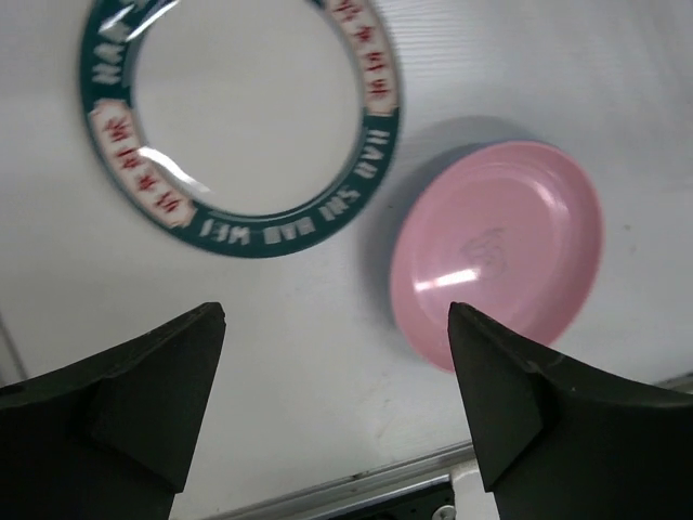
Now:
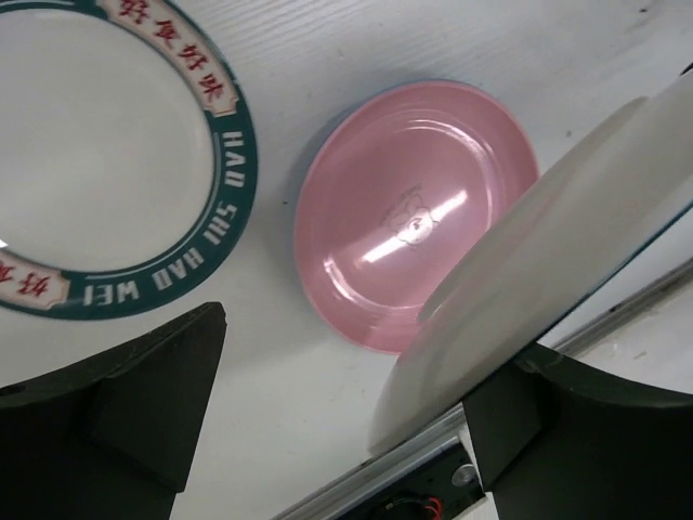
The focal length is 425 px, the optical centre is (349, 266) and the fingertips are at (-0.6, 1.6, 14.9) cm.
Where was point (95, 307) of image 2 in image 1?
[209, 239]
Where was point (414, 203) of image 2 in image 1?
[493, 242]
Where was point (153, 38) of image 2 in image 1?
[348, 36]
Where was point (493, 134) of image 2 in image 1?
[574, 204]
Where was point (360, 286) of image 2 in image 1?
[430, 301]
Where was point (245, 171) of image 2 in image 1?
[378, 166]
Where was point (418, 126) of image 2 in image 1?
[518, 178]
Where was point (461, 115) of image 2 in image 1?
[555, 180]
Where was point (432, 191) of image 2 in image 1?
[510, 236]
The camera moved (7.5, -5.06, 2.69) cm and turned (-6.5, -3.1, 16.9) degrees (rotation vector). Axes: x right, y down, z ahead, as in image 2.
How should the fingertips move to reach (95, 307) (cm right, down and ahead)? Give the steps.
In image 1: (209, 239)
Lens distortion: small
Without the rotation = (209, 239) rotated by (6.5, 3.1, -16.9) degrees = (224, 230)
Shift in x = 224 - 95 = 129 px
Pixels from centre = 224 - 349 = -125 px
Depth = (focal length * move right - pixels from centre * move ahead) / shift = (425 * 7.5 - (-125) * 2.69) / 129 = (3187.5 - (-336.25)) / 129 = 3523.75 / 129 = 27.3 cm
Right of the camera ~ -16.5 cm
Down from the camera ~ 2.7 cm
Offset = (right, down, depth) - fingertips = (-16.5, 2.7, 27.3) - (-0.6, 1.6, 14.9) = (-15.9, 1.1, 12.4) cm
Between the fingers? no
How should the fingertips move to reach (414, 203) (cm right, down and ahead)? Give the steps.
In image 1: (493, 242)
Lens distortion: small
Without the rotation = (493, 242) rotated by (6.5, 3.1, -16.9) degrees = (501, 147)
Shift in x = 501 - 414 = 87 px
Pixels from centre = 501 - 349 = 152 px
Depth = (focal length * move right - pixels from centre * move ahead) / shift = (425 * 7.5 - 152 * 2.69) / 87 = (3187.5 - 408.88) / 87 = 2778.62 / 87 = 31.9 cm
Right of the camera = (x - centre x) * depth / focal length = (414 - 349) * 31.9 / 425 = 4.9 cm
Down from the camera = (y - centre y) * depth / focal length = (203 - 266) * 31.9 / 425 = -4.7 cm
Offset = (right, down, depth) - fingertips = (4.9, -4.7, 31.9) - (-0.6, 1.6, 14.9) = (5.5, -6.3, 17.0) cm
Between the fingers? no
